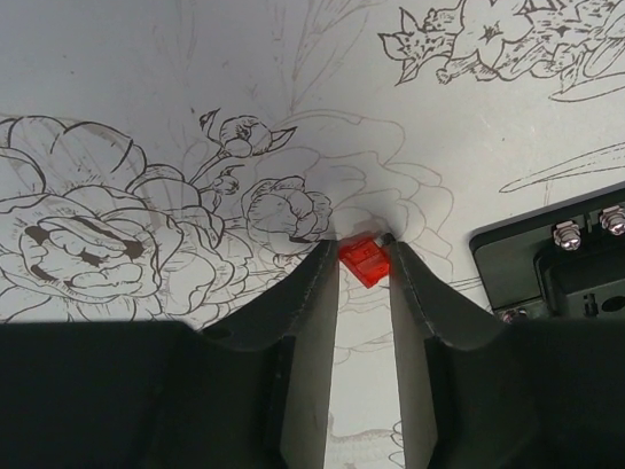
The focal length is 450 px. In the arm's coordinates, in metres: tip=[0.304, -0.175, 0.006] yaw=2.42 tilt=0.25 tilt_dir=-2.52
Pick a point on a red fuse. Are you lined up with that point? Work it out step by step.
Red fuse: at (362, 256)
Where the gripper would land: (348, 249)
Error right in the picture ≈ 0.004 m
Error up in the picture ≈ -0.003 m
Picture right, in the arm's axes = (cos(yaw), sin(yaw)) = (cos(2.42), sin(2.42)) = (-0.751, 0.661)
Picture up, in the arm's axes = (-sin(yaw), cos(yaw)) = (-0.661, -0.751)
Move = error right · picture right + error up · picture up = 0.004 · (-0.751, 0.661) + (-0.003) · (-0.661, -0.751) = (-0.001, 0.005) m
Target = tip + move = (0.304, -0.175) + (-0.001, 0.005) = (0.303, -0.170) m
Length of the move = √((-0.001)² + 0.005²) = 0.005 m
Lined up (within 0.02 m)? 0.005 < 0.02, so yes
